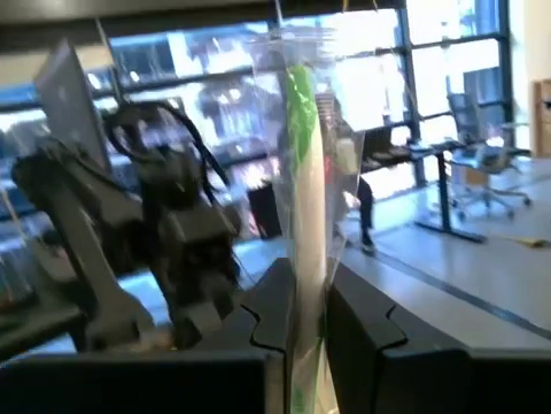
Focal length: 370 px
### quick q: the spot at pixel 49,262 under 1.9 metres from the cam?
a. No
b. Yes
b.

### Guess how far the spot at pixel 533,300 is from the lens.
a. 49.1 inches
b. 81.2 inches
b.

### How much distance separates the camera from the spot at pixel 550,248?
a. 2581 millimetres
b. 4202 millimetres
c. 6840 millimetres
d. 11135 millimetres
a.

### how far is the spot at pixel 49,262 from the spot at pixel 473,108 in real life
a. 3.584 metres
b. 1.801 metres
a.

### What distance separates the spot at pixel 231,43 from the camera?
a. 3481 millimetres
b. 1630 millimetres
a.

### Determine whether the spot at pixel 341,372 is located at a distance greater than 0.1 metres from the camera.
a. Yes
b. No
b.

